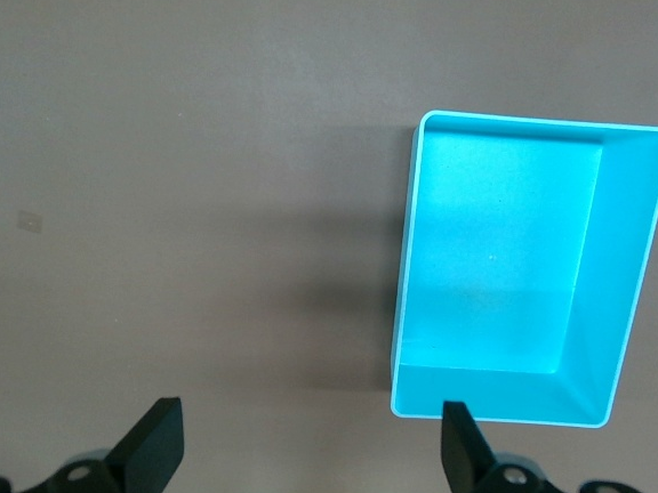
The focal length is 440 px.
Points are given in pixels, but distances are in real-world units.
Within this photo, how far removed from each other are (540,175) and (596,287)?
0.146 m

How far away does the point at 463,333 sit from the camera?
22.01 inches

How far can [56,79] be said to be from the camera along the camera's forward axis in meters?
0.508

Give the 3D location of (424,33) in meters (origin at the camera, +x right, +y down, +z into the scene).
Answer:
(0.105, -0.235, 0.485)

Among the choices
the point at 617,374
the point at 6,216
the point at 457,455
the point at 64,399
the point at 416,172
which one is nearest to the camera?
the point at 457,455

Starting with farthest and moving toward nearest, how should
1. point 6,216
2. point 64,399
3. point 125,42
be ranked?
point 64,399 → point 6,216 → point 125,42

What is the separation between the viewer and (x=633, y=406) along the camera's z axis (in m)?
0.572

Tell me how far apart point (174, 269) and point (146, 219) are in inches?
2.70

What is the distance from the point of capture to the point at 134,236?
0.545 m

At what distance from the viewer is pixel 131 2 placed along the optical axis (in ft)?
1.603

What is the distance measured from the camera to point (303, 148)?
20.31 inches

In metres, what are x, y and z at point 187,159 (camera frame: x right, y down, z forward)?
(-0.164, -0.102, 0.522)

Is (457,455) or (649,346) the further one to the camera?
(649,346)

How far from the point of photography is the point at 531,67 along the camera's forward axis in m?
0.488

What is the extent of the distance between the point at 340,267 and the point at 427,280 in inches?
4.29

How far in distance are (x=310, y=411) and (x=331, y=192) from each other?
0.961 ft

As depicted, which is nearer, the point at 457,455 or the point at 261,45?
the point at 457,455

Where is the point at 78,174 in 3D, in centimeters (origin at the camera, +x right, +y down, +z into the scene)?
(-29.6, -8.6, 53.0)

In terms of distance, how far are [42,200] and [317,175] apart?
33.0cm

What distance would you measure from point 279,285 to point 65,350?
295 millimetres

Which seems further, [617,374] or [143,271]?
[143,271]

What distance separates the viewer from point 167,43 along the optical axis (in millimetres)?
496

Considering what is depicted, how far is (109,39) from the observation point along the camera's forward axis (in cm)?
49.7
